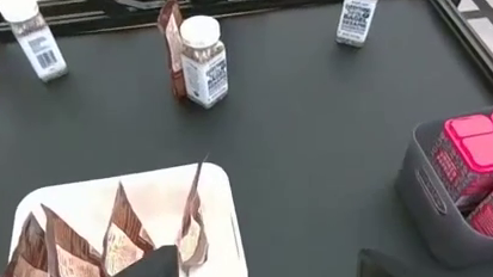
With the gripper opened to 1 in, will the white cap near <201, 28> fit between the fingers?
no
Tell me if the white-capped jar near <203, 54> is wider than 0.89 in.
yes
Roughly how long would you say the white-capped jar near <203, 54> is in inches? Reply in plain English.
It comes to about 4.3 in.
